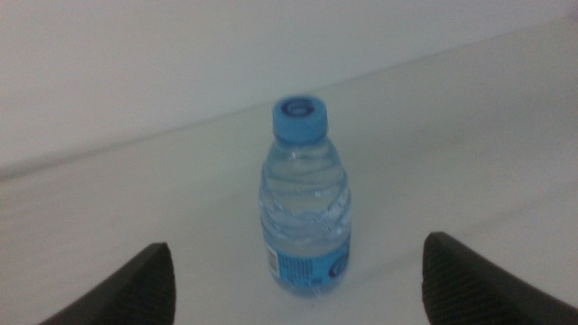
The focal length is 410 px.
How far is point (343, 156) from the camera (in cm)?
46.2
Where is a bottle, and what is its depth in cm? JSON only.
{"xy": [305, 258], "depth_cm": 28.9}
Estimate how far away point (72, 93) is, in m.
0.449
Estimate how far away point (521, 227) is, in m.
0.366
